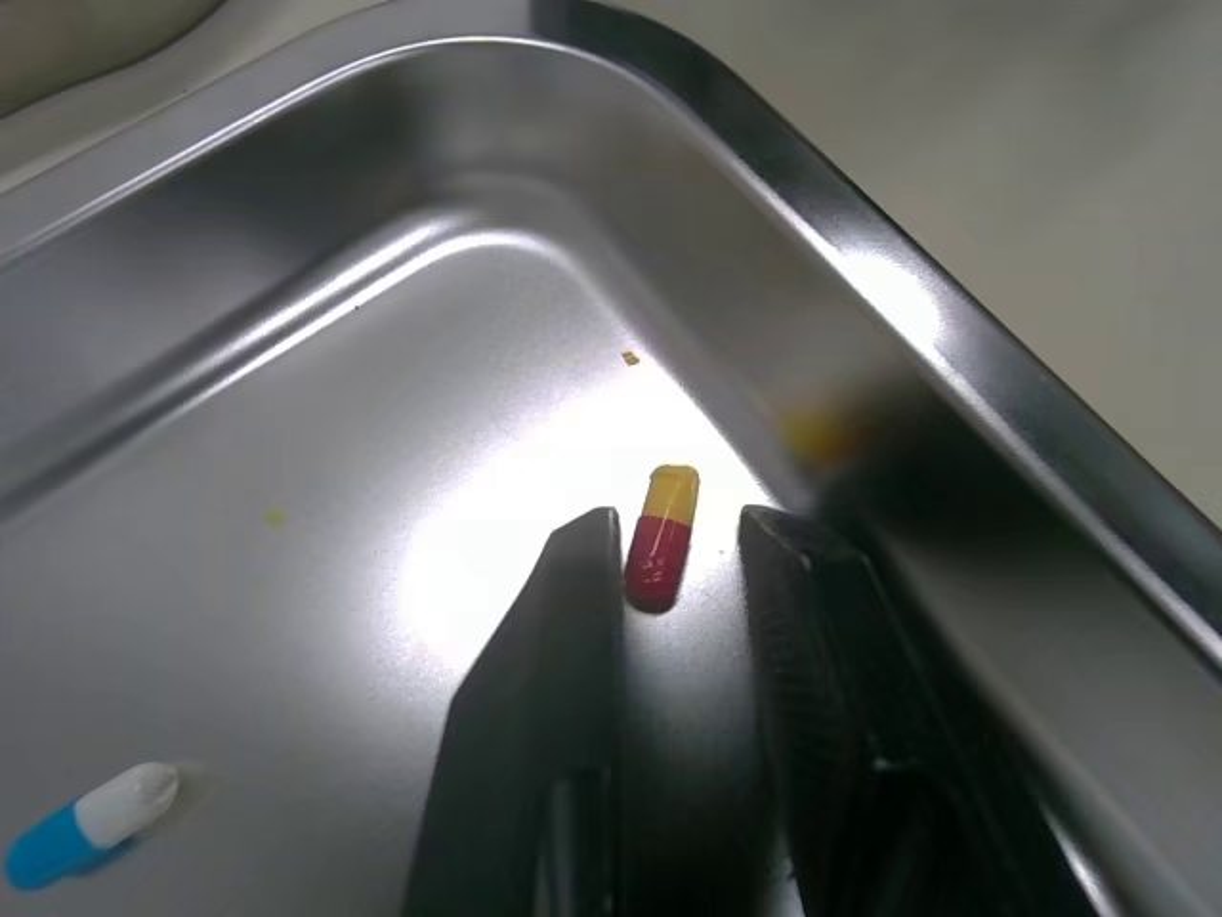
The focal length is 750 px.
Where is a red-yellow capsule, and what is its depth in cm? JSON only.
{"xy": [663, 533], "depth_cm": 9.7}
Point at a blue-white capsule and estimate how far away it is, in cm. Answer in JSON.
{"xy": [86, 826], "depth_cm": 8.9}
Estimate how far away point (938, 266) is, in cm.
8.7
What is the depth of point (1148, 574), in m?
0.073
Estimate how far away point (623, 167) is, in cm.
10.6
